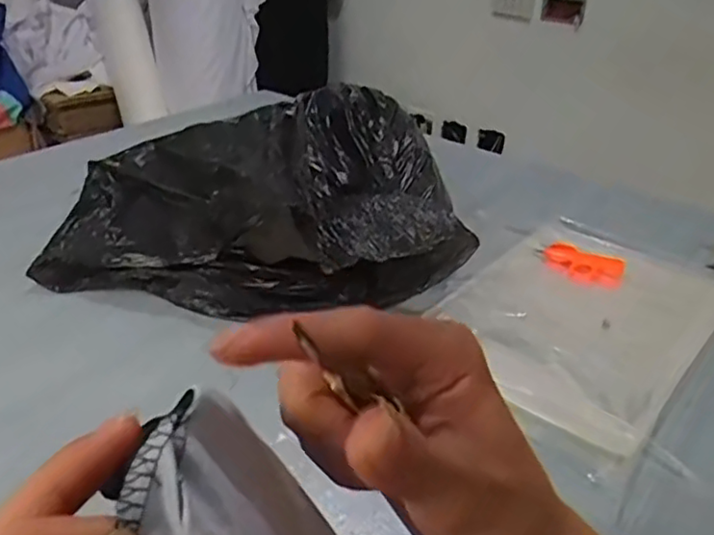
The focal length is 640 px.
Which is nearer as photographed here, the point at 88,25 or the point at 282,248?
the point at 282,248

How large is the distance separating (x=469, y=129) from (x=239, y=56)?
0.881 m

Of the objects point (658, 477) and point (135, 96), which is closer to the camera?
point (658, 477)

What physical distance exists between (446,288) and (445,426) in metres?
0.620

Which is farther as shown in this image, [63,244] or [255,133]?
[255,133]

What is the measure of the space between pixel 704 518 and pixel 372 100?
2.284 feet

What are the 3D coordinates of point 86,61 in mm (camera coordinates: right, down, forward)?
(-953, -726, 2261)

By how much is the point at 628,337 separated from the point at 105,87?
2066 mm

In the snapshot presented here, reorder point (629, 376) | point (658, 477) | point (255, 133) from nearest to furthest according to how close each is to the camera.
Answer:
1. point (658, 477)
2. point (629, 376)
3. point (255, 133)

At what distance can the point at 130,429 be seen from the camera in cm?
16.0

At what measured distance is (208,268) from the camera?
75.9 cm

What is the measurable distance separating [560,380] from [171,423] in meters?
0.547

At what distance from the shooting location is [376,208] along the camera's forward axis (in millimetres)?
734

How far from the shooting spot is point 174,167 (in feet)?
2.969

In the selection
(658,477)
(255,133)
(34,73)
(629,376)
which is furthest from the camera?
(34,73)

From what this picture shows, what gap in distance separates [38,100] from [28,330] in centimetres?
172.6

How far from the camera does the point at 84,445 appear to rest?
15.1 cm

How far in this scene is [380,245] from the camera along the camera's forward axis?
2.341 feet

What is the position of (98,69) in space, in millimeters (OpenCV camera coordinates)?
(-908, -695, 2257)

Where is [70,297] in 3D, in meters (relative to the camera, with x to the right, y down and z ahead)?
(-0.345, 0.036, 0.773)

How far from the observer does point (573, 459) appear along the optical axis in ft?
1.885

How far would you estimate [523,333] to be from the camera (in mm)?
747

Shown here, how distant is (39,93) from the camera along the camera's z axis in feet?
7.111
